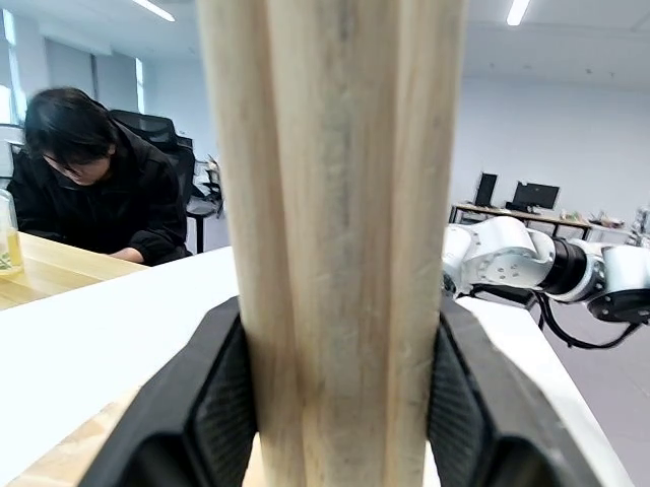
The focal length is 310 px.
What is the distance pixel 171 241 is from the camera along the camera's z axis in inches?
45.19

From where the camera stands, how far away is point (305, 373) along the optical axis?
0.07 metres

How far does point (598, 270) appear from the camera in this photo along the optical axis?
1.037 feet

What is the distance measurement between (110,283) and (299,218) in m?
0.56

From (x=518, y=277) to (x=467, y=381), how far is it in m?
0.32

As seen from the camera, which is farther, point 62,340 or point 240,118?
point 62,340

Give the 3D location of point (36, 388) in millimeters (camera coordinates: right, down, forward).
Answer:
(-271, 108, 275)

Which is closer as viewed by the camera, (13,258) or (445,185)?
(445,185)

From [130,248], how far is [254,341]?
3.862 ft

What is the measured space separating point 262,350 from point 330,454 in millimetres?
32

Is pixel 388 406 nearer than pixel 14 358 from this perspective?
Yes

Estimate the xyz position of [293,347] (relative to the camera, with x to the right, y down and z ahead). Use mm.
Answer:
(-10, 18, 69)

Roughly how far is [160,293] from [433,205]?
0.52 meters

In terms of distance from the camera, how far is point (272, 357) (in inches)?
2.78

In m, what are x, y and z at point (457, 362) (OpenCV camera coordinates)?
(0.024, 0.019, 0.060)

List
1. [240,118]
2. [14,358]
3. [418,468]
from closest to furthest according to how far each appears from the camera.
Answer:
[240,118] < [418,468] < [14,358]

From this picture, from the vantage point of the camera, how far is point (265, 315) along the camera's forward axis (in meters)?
0.07

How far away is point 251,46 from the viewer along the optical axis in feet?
0.17

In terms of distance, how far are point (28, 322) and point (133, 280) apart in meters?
0.16

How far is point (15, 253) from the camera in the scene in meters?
0.52

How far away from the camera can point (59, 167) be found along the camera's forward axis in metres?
0.93

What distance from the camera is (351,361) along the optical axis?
0.226ft

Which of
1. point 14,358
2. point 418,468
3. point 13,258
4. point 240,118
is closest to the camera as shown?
point 240,118
